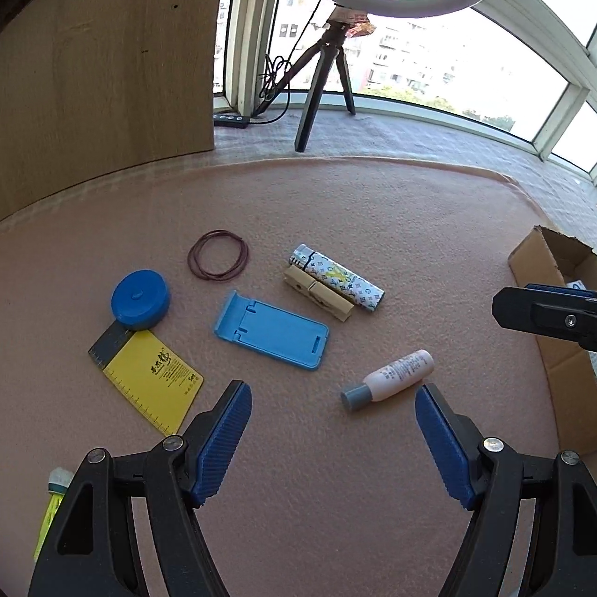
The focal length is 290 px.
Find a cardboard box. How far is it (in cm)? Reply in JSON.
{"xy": [549, 258], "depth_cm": 24.1}
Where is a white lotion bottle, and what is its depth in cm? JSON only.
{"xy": [401, 374], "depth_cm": 19.2}
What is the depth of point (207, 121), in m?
0.275
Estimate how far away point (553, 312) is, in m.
0.092
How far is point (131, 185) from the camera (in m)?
0.254
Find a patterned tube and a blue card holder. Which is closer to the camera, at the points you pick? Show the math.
Patterned tube: pixel (325, 270), depth ≈ 23.2 cm
Blue card holder: pixel (268, 329), depth ≈ 20.3 cm
Depths: 20.3 < 23.2
Closer: blue card holder
